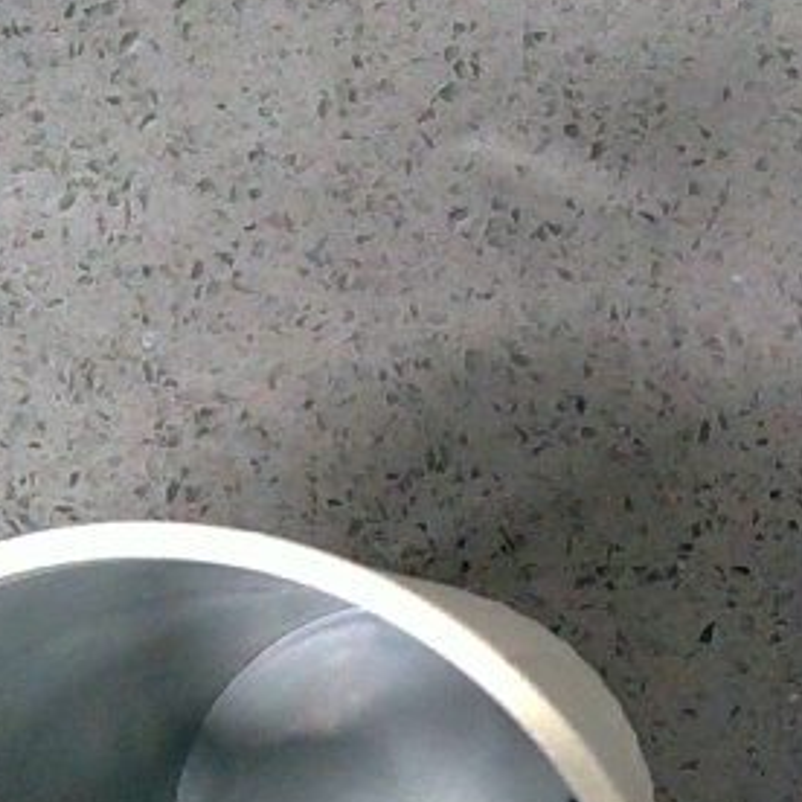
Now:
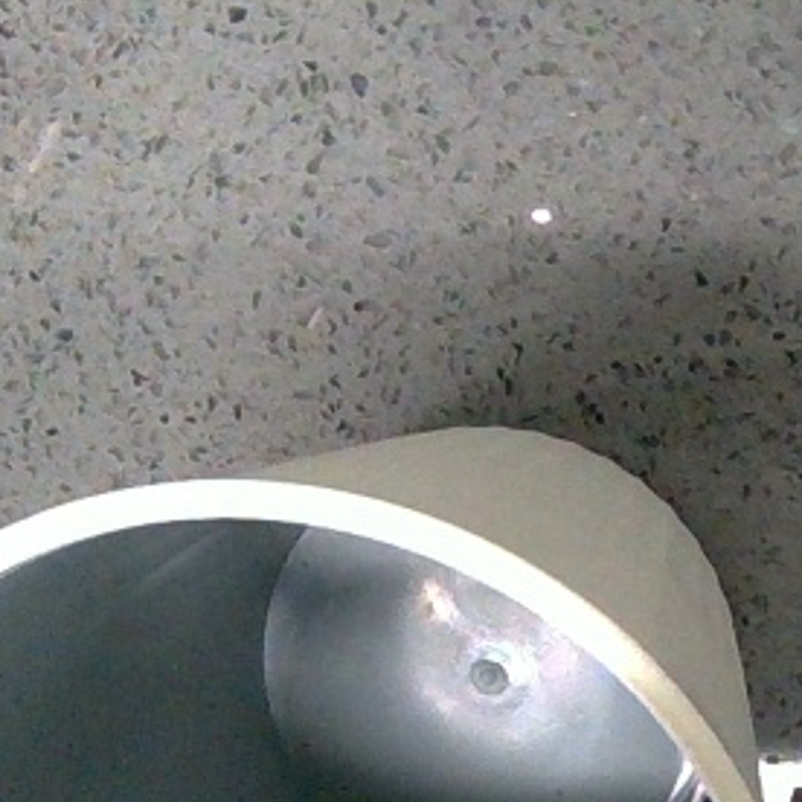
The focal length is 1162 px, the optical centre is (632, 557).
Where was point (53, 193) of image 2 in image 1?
out of view
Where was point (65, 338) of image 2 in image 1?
out of view
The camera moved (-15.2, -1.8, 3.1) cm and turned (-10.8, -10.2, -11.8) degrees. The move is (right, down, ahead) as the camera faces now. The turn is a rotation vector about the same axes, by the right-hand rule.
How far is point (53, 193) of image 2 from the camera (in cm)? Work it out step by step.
Same point in image 1: out of view, so can't triangulate
Depth by eye: about 19.1 cm
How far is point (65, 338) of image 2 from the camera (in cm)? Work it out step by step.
Same point in image 1: out of view, so can't triangulate
Depth by eye: about 19.2 cm
